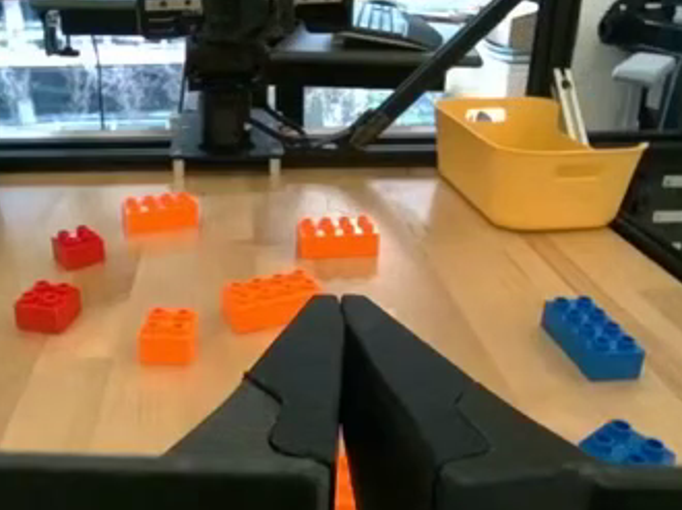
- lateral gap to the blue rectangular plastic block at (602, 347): right 7.3 in
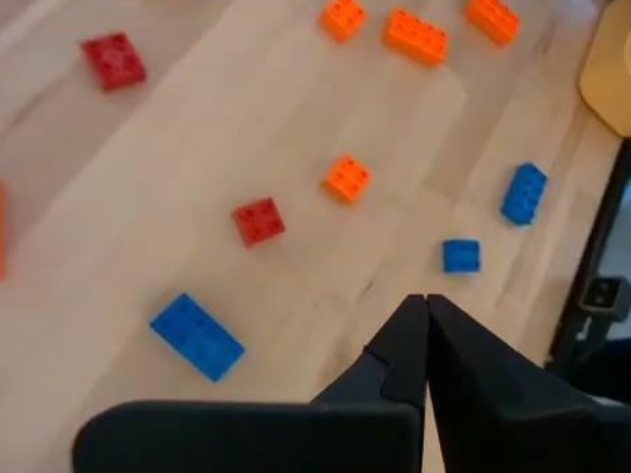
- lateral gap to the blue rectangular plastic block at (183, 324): left 6.0 in
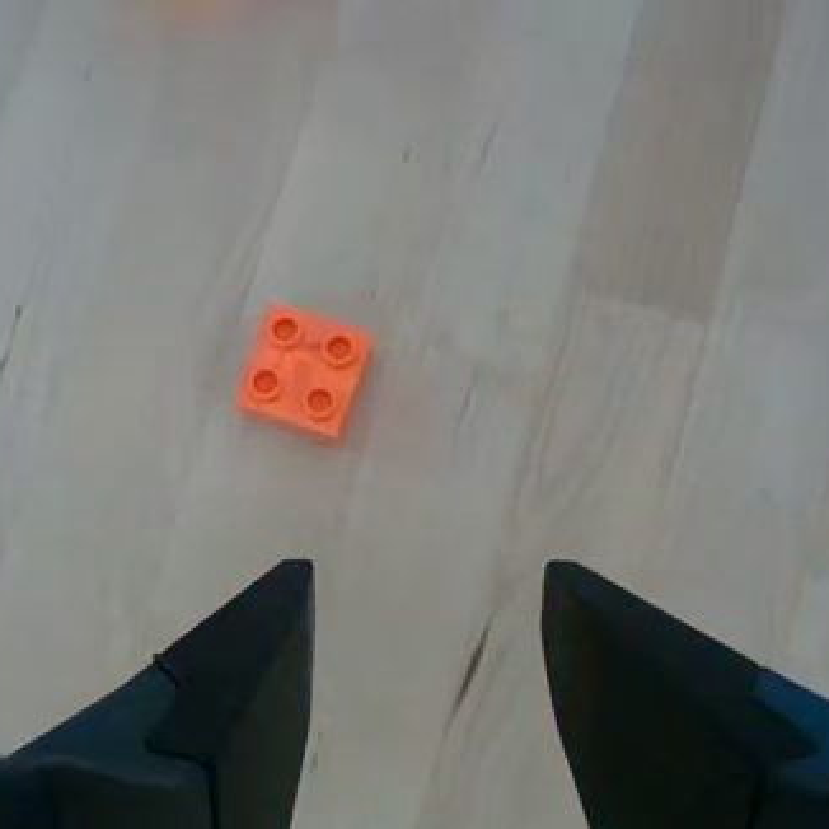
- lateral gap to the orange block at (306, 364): left 0.9 in
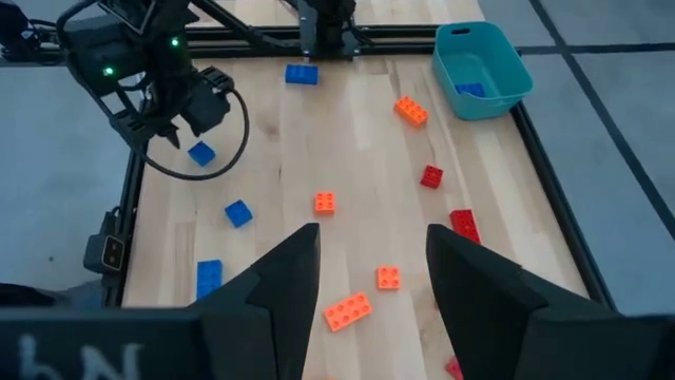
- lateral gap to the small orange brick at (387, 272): right 2.6 in
